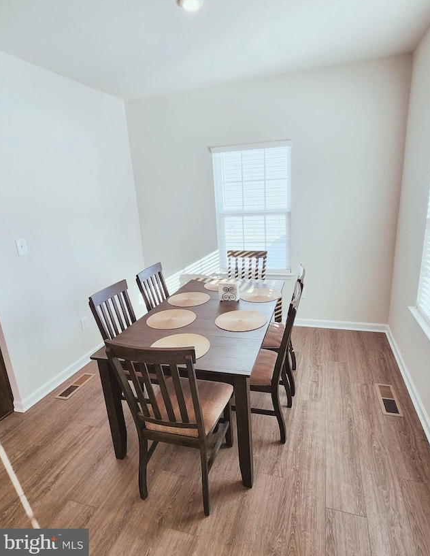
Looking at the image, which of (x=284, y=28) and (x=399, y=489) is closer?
(x=399, y=489)

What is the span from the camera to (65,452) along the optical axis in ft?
6.68

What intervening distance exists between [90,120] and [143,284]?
6.05 ft

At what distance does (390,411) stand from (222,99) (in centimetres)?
326

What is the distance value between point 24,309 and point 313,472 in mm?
2347

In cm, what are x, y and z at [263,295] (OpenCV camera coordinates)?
(39, 14, 248)

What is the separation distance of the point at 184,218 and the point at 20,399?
2.45 metres

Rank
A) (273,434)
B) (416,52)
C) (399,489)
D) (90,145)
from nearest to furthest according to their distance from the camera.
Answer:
(399,489) < (273,434) < (416,52) < (90,145)

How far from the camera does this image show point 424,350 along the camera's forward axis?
2119mm

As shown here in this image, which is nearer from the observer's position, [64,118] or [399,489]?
[399,489]

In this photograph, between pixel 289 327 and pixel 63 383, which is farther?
pixel 63 383

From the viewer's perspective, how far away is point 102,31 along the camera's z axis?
207cm

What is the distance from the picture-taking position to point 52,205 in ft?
8.94

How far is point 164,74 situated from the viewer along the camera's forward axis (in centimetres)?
288

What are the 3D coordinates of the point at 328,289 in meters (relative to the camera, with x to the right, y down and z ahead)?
(1.27, 0.13, 3.50)

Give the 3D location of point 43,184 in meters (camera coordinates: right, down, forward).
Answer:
(-1.44, -0.79, 2.63)

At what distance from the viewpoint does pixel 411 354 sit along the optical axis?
2.45 metres

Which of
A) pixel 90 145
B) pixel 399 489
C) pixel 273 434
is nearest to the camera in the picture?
pixel 399 489

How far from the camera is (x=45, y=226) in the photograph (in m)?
2.66

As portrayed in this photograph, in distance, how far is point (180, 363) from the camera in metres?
1.30

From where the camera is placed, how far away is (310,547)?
4.63ft

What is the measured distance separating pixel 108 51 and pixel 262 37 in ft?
3.79

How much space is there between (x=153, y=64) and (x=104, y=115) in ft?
3.14
